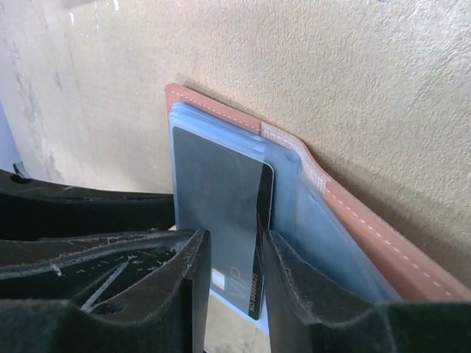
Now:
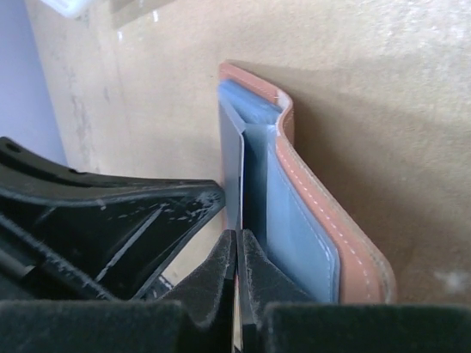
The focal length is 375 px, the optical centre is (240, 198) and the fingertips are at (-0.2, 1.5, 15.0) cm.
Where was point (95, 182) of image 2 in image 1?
[46, 197]
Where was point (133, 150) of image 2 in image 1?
[92, 146]
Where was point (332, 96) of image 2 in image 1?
[341, 156]
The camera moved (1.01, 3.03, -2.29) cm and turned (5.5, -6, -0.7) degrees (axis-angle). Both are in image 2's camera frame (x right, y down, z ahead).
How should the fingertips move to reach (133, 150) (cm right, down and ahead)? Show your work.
In image 1: (92, 146)
Lens distortion: small
Corrected for the turn = (92, 146) rotated by (-5.5, 6, 0.7) degrees = (137, 182)
Shift in y = 182 − 150 = 32 px
Pixels from centre = 182 − 198 = -16 px
Depth = (focal length × move down − pixels from centre × move ahead) / shift = (375 × 3.03 − (-16) × (-2.29)) / 32 = (1136.25 − 36.64) / 32 = 1099.61 / 32 = 34.4 cm
Right of the camera = (x − centre x) × depth / focal length = (133 − 240) × 34.4 / 375 = -9.8 cm
Down from the camera = (y − centre y) × depth / focal length = (150 − 198) × 34.4 / 375 = -4.4 cm
From the fingertips = (right, down, depth) − fingertips = (-9.8, -4.4, 34.4) − (-0.2, 1.5, 15.0) = (-9.6, -5.9, 19.4) cm
Between the fingers? no
